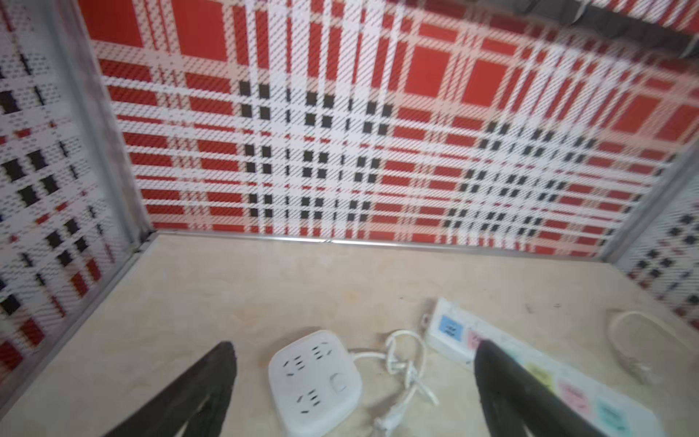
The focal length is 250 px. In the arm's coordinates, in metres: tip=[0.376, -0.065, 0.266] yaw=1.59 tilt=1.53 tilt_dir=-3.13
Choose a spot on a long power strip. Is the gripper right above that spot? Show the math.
Long power strip: pixel (455, 333)
Going straight down, the gripper lands: below the image
Error right in the image ≈ 0.195 m
Error up in the image ≈ 0.189 m
Image right, in the arm's axes = (cos(yaw), sin(yaw)) = (cos(1.59), sin(1.59)) = (-0.019, 1.000)
Image up, in the arm's axes = (-sin(yaw), cos(yaw)) = (-1.000, -0.019)
Move = error right × image right + error up × image up = 0.195 × (-0.019, 1.000) + 0.189 × (-1.000, -0.019) = (-0.193, 0.191) m
New position = tip + move = (0.376, -0.065) + (-0.193, 0.191) = (0.183, 0.126) m
Distance to move = √((-0.193)² + 0.191²) = 0.272 m
Lined up (within 0.02 m)? 0.272 ≥ 0.02, so no
